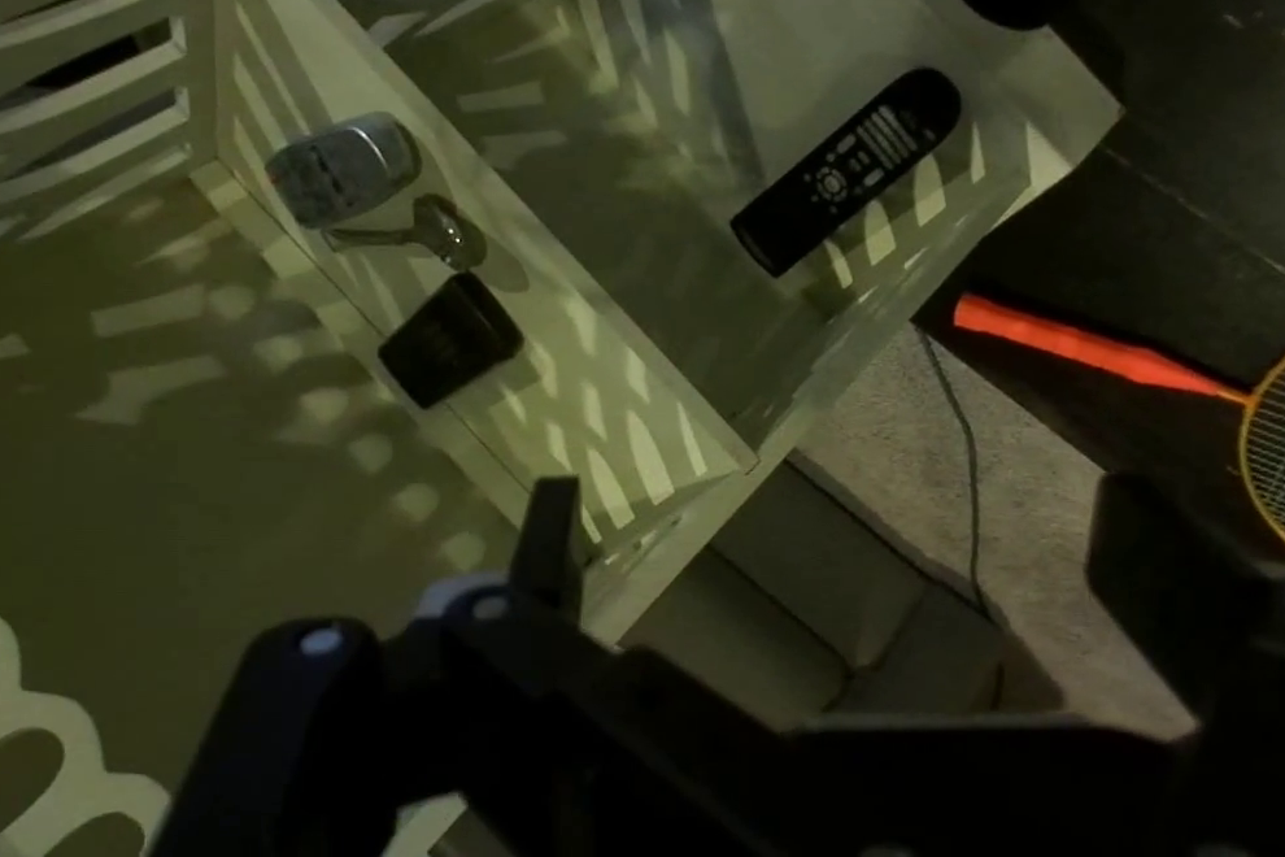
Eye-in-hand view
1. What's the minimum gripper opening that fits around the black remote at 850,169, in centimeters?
about 5.3cm
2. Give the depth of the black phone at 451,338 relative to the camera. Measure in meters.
about 0.528m
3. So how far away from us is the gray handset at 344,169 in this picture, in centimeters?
about 47.6cm
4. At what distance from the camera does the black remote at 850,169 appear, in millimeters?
about 675mm
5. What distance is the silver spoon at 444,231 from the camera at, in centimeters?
about 48.1cm
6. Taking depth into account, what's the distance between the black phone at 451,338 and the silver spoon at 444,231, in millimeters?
about 70mm
